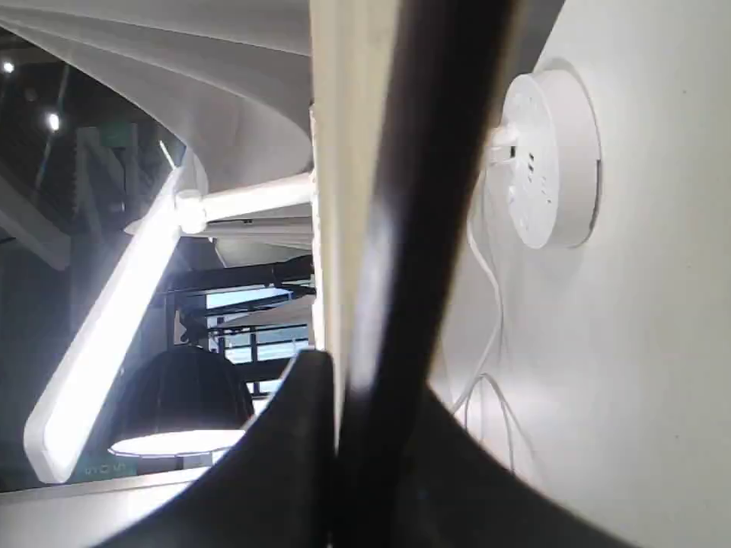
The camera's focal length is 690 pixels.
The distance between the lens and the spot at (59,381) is 13.7 inches.
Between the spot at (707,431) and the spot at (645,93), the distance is 8.0 inches.
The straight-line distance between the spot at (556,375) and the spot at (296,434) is 23.8 inches.
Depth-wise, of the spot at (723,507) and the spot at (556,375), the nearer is the spot at (723,507).
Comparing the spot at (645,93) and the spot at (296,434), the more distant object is the spot at (645,93).
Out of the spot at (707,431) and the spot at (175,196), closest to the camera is the spot at (707,431).
